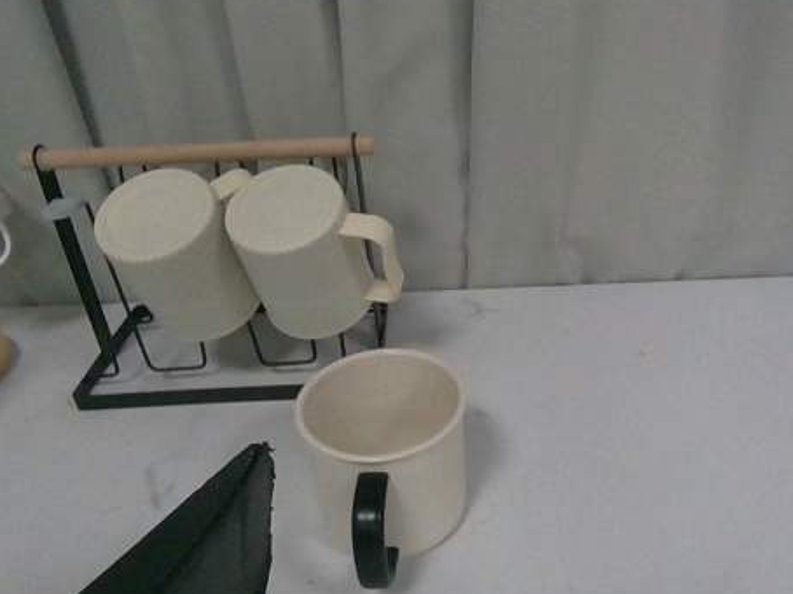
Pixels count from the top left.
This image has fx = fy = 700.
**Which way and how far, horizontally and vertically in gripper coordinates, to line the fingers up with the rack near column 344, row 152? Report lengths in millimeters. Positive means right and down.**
(-97, 87)

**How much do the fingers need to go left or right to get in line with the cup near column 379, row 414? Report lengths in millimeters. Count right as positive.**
-68

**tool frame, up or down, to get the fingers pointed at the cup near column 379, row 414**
down

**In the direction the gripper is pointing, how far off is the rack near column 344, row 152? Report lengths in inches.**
15.2

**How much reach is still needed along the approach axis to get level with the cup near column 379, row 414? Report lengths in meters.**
0.271

